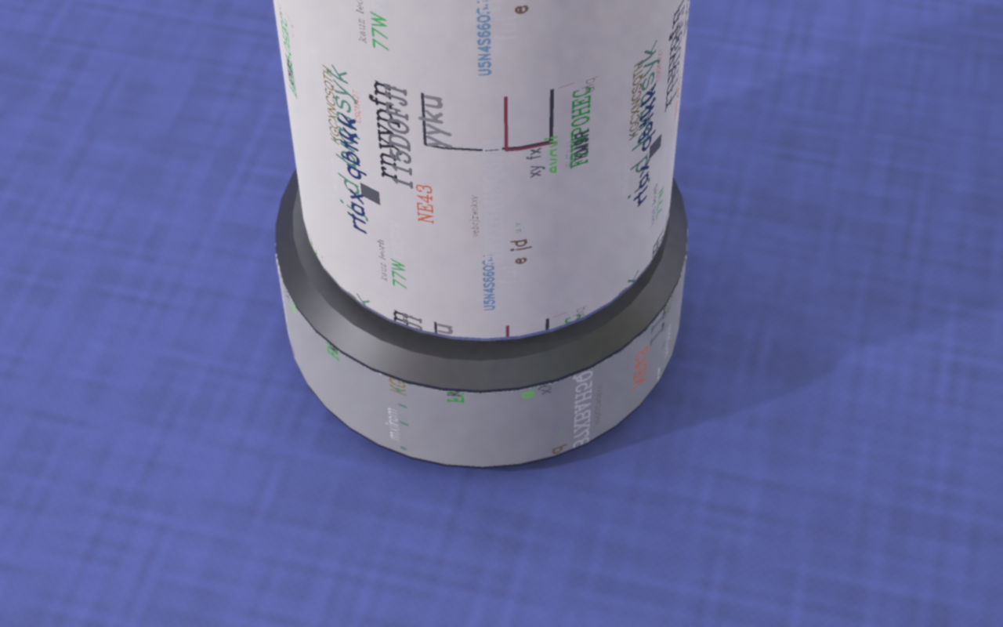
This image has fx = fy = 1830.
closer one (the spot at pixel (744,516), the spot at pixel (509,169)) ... The spot at pixel (509,169).
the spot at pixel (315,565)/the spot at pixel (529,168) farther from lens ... The spot at pixel (315,565).
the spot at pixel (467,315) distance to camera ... 0.341 m.
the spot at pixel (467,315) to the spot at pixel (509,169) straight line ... 0.040 m.
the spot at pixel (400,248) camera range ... 0.331 m.
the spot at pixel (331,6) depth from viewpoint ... 0.293 m.
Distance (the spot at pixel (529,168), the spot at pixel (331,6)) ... 0.044 m.
